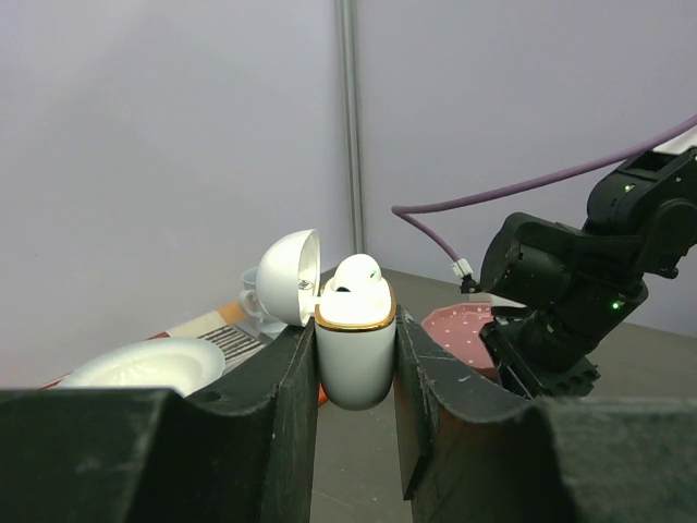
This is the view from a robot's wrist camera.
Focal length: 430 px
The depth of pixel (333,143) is 96.1 cm.
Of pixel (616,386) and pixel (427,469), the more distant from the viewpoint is pixel (616,386).
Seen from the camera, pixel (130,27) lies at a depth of 59.9 cm.
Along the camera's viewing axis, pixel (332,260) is 102.7 cm out.
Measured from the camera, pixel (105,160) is 60.6 cm away.
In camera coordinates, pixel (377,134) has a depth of 95.1 cm.
